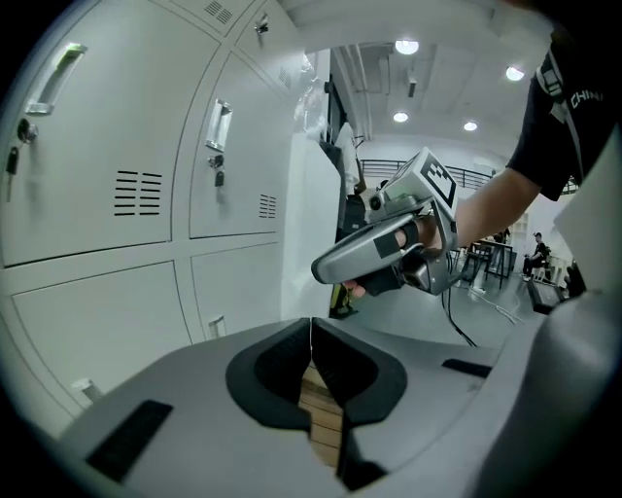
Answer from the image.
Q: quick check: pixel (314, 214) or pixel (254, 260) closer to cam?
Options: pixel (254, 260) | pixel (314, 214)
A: pixel (254, 260)
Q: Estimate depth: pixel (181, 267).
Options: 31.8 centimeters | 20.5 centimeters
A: 20.5 centimeters
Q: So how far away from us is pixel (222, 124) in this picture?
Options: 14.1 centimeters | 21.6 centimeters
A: 21.6 centimeters
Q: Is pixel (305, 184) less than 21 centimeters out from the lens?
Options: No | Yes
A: No
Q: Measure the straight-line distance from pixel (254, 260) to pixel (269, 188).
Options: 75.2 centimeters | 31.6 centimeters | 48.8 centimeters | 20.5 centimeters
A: 20.5 centimeters
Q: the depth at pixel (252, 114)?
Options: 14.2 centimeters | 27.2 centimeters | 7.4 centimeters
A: 27.2 centimeters
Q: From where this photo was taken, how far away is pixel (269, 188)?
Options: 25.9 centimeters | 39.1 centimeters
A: 39.1 centimeters
